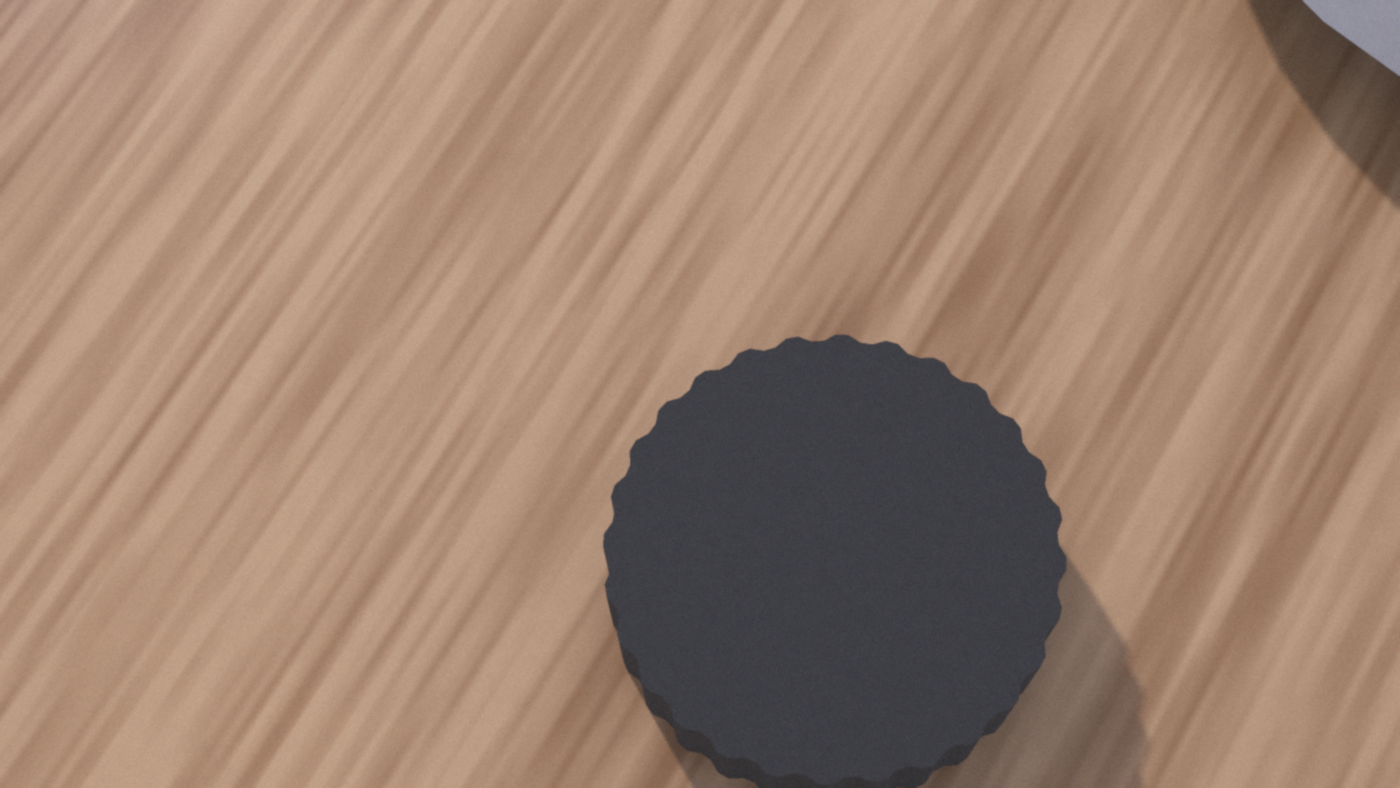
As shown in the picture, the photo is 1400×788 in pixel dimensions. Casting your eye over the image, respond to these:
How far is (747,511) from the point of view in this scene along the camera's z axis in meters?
0.269

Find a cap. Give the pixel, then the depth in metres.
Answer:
(833, 566), 0.267 metres

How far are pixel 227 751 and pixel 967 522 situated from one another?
9.9cm

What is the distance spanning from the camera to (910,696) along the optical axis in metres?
0.261

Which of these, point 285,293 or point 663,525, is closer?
point 663,525

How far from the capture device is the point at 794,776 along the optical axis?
0.261 metres

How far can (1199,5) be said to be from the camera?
0.309 m

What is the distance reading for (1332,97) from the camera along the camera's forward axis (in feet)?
0.998

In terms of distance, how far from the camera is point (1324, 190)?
0.983 ft

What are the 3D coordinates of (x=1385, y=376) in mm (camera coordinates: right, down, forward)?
(92, -2, 291)

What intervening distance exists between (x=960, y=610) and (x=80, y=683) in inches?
4.47

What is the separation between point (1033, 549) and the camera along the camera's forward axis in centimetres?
26.7

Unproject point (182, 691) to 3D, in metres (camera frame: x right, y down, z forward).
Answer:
(-0.067, 0.038, 0.279)

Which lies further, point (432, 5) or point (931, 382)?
point (432, 5)

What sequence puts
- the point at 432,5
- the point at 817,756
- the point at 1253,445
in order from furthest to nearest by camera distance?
1. the point at 432,5
2. the point at 1253,445
3. the point at 817,756

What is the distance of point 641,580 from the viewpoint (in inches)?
10.49
